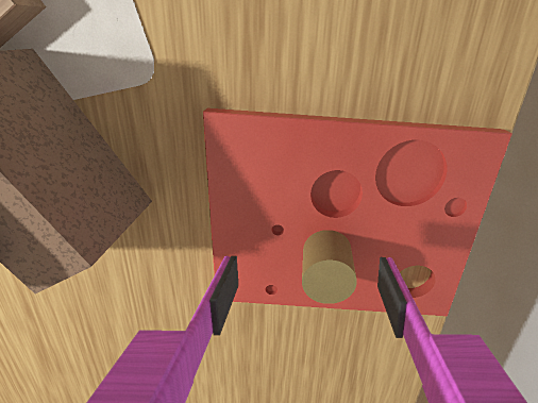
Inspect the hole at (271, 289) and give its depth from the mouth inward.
0.3 centimeters.
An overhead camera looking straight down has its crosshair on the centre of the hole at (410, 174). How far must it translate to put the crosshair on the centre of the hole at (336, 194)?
4.3 centimeters.
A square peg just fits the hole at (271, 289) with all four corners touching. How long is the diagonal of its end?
0.9 centimeters.
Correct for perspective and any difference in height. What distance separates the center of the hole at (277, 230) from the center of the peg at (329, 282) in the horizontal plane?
3.4 centimeters.
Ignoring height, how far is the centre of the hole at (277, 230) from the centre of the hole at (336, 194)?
4.3 centimeters.
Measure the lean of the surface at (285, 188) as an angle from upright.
90°.
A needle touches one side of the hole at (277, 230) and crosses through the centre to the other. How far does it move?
0.8 centimeters.
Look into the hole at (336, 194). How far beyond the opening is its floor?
0.9 centimeters.
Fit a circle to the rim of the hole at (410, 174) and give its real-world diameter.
4.0 centimeters.
